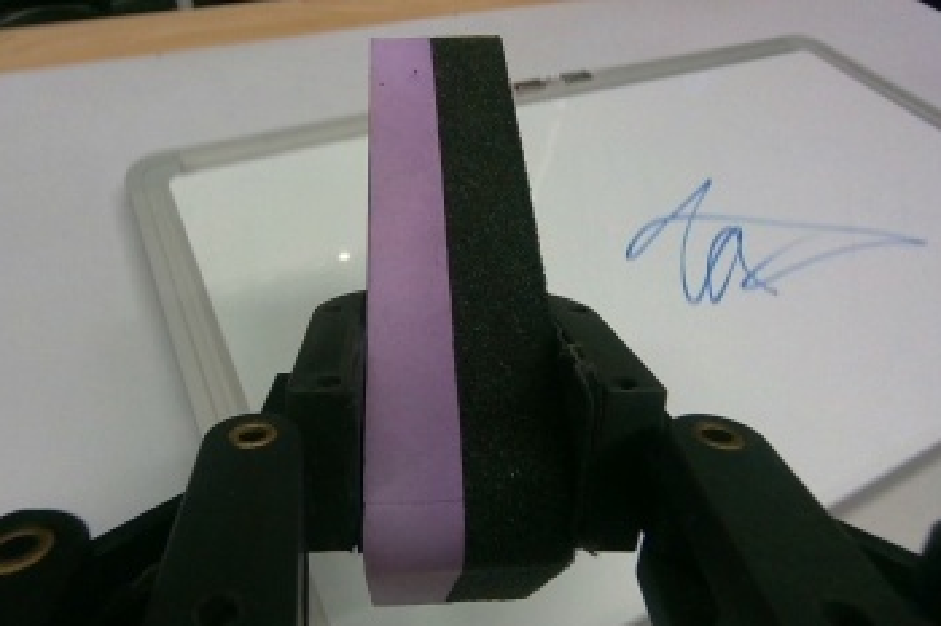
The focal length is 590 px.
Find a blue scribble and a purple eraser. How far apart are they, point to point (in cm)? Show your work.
Blue scribble: pixel (821, 243), depth ≈ 27.0 cm
Purple eraser: pixel (412, 436), depth ≈ 8.3 cm
Gap across the image ≈ 20.3 cm
Depth gap = 27.0 - 8.3 = 18.7 cm
Total distance = √(gap across the image² + depth gap²) = √(20.3² + 18.7²) = 27.6 cm
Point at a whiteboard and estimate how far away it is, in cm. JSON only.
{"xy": [748, 186], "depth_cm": 29.2}
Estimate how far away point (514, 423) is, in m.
0.084
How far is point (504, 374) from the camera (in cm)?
8.7
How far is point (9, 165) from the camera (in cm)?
26.5
